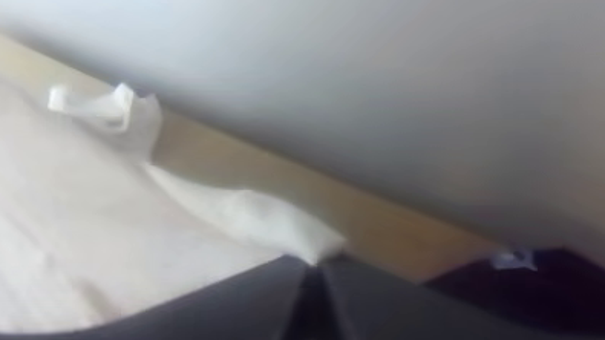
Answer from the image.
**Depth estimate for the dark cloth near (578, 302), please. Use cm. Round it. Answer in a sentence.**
The dark cloth near (578, 302) appears at a camera distance of 39 cm.

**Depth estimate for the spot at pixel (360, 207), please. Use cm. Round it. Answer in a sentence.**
The spot at pixel (360, 207) appears at a camera distance of 61 cm.

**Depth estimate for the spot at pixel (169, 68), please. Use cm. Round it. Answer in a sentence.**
The spot at pixel (169, 68) appears at a camera distance of 81 cm.

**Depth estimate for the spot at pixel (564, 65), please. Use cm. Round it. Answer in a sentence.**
The spot at pixel (564, 65) appears at a camera distance of 53 cm.

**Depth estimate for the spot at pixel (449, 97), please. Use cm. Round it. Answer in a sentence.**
The spot at pixel (449, 97) appears at a camera distance of 62 cm.

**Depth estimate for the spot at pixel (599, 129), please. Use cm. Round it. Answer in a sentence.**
The spot at pixel (599, 129) appears at a camera distance of 56 cm.

